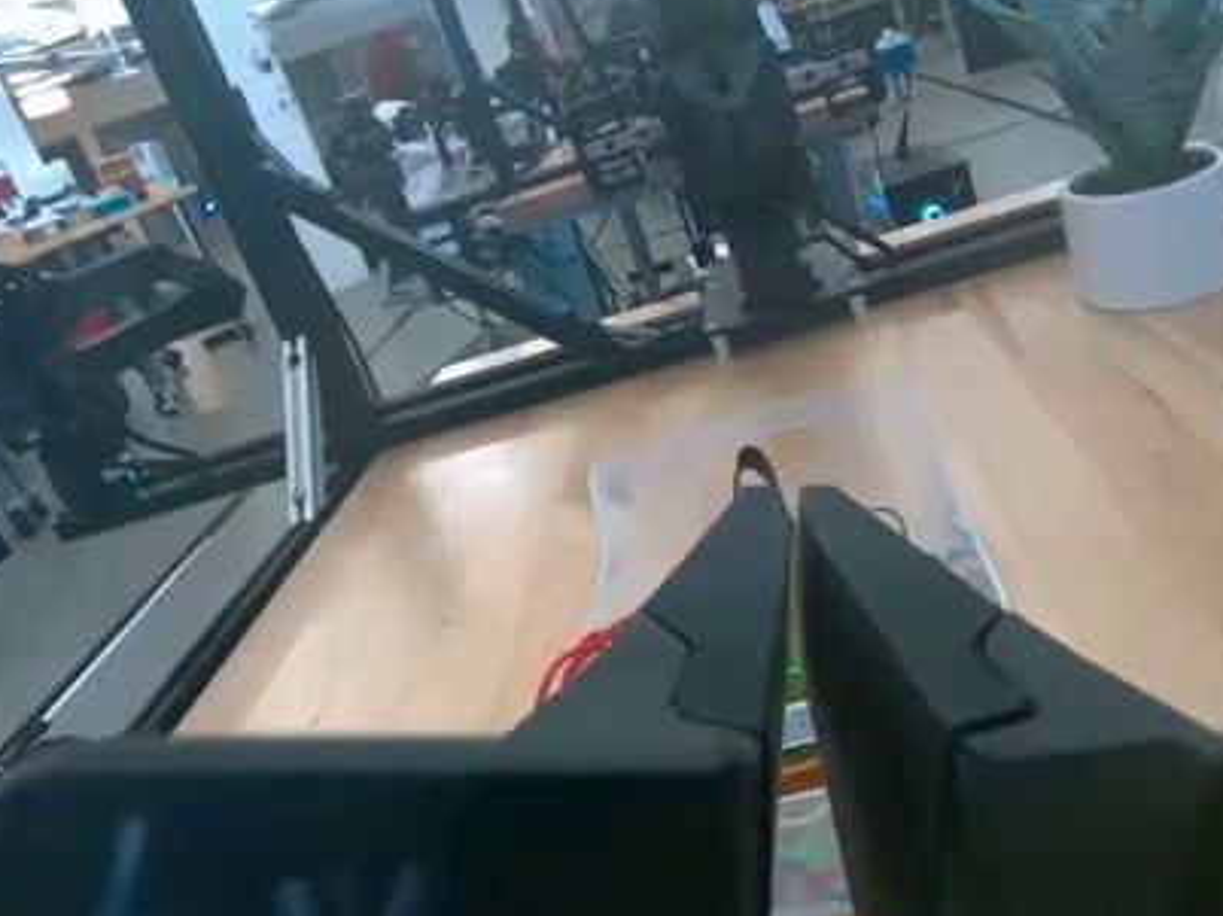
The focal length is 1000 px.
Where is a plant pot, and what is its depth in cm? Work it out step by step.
Pixel: (1151, 238)
Endpoints: (1144, 191), (1173, 306)
Size in the image = √((1173 - 1144)² + (306 - 191)²) = 119 px
Actual size ≈ 7.2 cm
Depth = focal length × actual size / size in the image = 1000 × 7.2 / 119 = 60.5 cm
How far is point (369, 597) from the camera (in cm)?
56.9
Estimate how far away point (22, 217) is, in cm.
374.3
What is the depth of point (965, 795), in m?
0.063
